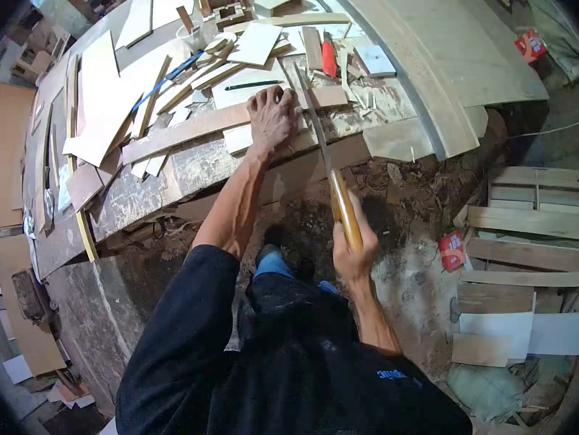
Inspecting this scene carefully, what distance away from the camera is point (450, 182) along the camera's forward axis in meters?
1.316

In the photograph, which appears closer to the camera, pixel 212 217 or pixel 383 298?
pixel 212 217

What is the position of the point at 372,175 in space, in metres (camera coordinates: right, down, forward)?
(0.524, -0.265, 1.326)

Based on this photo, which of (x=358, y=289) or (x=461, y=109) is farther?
(x=461, y=109)

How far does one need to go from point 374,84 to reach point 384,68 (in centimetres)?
6.1

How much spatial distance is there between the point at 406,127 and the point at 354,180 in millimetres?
871

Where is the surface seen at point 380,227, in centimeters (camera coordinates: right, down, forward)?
(59.0, 6.5, 135.4)

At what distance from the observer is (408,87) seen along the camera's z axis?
0.443m

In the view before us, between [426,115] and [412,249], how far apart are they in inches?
44.76

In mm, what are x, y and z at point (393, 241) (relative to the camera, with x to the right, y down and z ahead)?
(678, 158, 1341)

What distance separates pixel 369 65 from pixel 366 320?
0.582 meters

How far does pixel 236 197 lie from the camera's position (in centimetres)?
32.2

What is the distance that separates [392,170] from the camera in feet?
4.329

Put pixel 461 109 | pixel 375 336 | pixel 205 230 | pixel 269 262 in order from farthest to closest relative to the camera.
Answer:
pixel 269 262 > pixel 461 109 > pixel 375 336 > pixel 205 230

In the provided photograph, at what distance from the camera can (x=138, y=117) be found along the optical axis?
1.424 feet

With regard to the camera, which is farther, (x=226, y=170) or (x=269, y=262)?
(x=269, y=262)

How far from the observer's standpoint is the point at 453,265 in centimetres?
129.7

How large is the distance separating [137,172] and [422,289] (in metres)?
1.727

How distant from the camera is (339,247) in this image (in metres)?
0.338

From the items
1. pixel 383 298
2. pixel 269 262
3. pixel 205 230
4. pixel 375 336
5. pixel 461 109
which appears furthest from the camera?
pixel 383 298

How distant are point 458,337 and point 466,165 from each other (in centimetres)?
155.5

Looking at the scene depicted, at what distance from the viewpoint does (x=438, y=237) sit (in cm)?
134.7

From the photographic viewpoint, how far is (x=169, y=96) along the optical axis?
0.449 meters
